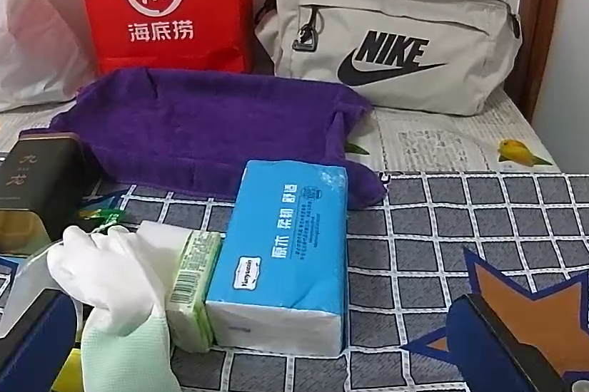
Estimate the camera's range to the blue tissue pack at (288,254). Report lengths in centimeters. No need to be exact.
~29 cm
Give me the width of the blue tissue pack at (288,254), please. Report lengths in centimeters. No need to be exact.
~9 cm
